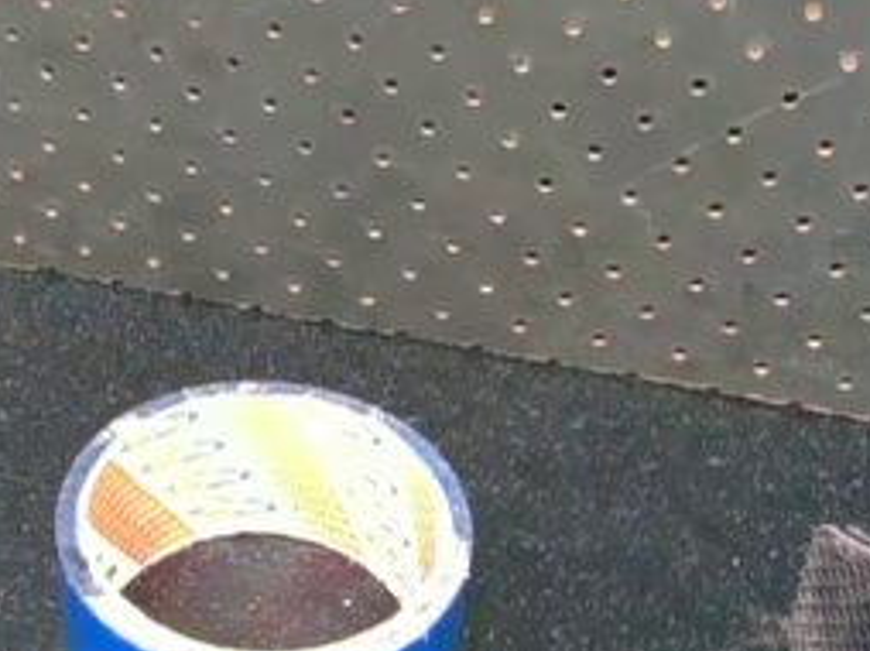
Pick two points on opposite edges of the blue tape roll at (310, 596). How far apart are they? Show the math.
Physical size ~ 8.2 cm
Opposite edges: (66, 596), (464, 596)
Size in the image = 464 - 66 = 398 px
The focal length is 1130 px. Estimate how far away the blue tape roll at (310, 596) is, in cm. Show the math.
Distance = focal length * physical size / size in the image = 1130 * 8.2 / 398 = 23.3 cm
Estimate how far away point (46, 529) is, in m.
0.310
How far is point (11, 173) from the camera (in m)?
0.403
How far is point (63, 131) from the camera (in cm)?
39.1
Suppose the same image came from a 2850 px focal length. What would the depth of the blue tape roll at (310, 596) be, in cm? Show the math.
Distance = focal length * physical size / size in the image = 2850 * 8.2 / 398 = 58.7 cm
